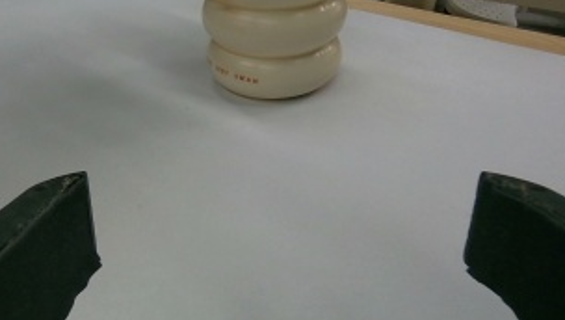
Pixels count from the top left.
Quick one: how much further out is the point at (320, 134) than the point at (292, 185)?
3.6 cm
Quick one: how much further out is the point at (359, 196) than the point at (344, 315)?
5.4 cm
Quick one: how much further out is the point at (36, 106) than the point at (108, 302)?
11.8 cm
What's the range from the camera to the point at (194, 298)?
17.1 cm
